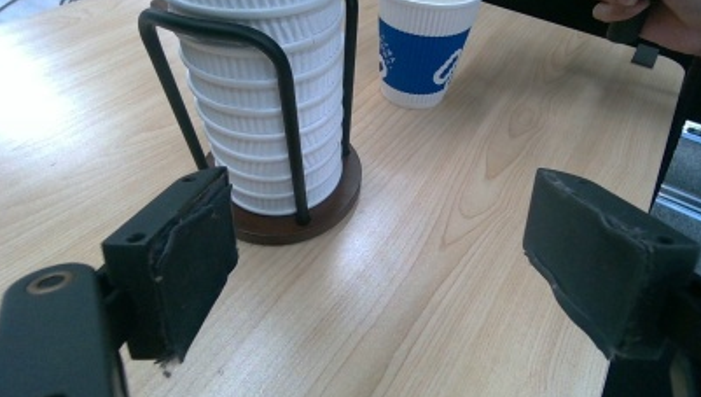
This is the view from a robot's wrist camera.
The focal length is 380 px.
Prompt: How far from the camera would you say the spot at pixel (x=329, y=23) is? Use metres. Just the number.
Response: 0.164

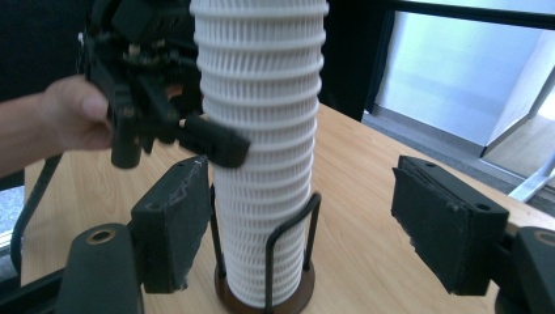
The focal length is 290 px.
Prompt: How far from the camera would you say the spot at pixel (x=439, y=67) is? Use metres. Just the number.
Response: 1.644

